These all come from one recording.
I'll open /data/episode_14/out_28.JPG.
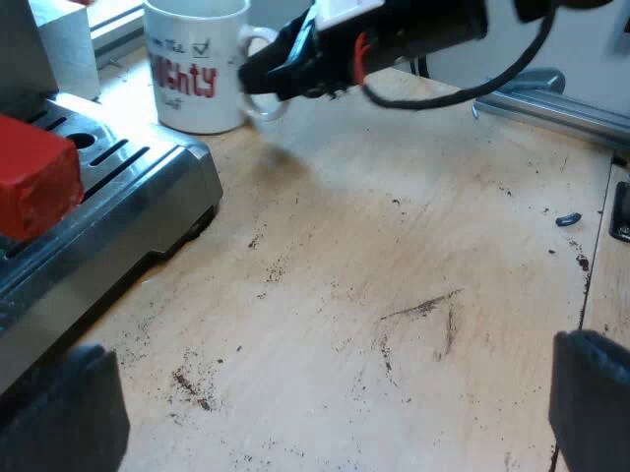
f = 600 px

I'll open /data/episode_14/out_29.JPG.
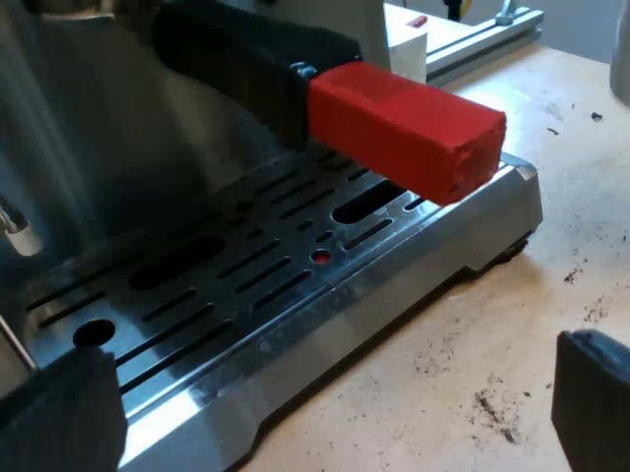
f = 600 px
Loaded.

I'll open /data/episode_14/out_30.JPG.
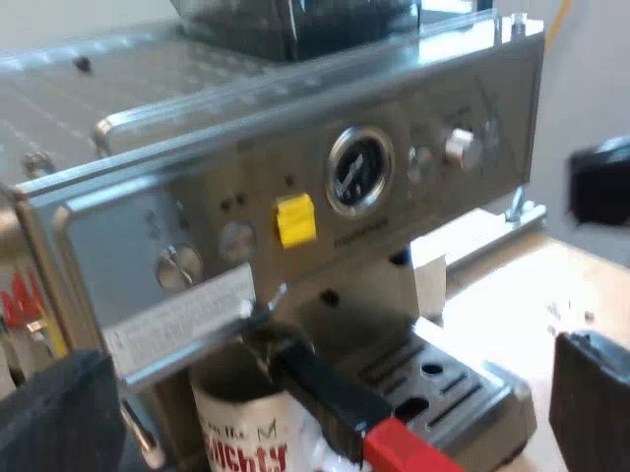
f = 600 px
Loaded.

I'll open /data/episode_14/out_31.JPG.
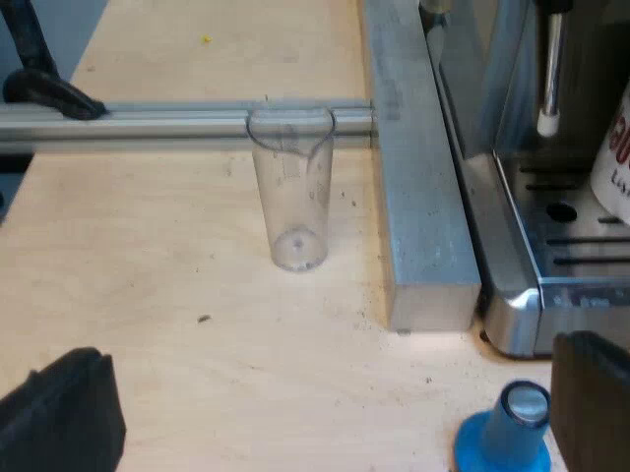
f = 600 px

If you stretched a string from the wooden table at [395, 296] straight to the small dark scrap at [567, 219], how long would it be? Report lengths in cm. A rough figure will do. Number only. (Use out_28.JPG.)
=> 17
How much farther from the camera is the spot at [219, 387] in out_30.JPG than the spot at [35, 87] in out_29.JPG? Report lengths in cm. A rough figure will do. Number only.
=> 10
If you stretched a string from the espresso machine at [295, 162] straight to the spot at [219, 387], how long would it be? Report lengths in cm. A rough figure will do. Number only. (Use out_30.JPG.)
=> 17
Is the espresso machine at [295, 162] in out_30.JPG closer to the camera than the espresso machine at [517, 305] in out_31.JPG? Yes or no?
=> Yes
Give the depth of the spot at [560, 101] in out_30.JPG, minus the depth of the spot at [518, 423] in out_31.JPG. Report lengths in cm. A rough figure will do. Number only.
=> 91
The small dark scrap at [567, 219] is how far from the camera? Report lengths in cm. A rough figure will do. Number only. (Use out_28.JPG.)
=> 46
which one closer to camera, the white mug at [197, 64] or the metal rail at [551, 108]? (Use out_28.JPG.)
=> white mug
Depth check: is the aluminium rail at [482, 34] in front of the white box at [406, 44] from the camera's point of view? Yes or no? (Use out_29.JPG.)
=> No
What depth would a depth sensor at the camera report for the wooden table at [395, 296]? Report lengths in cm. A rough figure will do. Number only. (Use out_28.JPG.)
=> 38
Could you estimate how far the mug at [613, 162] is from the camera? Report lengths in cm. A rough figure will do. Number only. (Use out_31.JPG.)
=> 36
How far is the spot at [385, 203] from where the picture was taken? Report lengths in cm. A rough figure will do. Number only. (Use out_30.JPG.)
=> 31
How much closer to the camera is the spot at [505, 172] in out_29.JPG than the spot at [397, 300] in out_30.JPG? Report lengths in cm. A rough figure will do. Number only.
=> 17
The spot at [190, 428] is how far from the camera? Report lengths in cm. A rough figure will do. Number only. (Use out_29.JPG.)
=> 24
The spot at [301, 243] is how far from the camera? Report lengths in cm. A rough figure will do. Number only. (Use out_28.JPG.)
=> 41
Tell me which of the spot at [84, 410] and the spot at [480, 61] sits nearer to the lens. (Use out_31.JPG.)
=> spot at [84, 410]
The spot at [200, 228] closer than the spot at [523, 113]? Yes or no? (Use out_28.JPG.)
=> Yes
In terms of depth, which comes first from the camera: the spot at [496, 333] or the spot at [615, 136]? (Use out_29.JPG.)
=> spot at [496, 333]
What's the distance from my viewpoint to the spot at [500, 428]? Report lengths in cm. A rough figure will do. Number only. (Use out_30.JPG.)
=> 46
